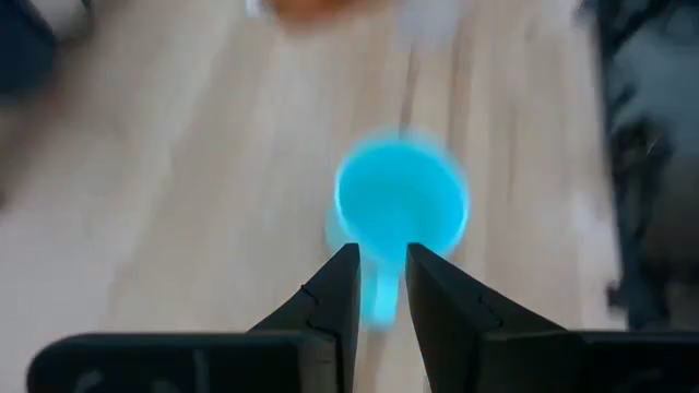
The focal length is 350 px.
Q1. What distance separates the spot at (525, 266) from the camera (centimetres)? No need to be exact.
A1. 32 cm

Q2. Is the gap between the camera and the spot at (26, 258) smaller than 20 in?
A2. Yes

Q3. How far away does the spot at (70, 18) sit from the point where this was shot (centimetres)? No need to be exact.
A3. 26 cm

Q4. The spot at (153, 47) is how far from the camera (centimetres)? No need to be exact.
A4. 34 cm

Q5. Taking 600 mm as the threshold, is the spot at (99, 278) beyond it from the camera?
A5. No

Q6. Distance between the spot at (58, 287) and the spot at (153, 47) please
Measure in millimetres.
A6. 229 mm

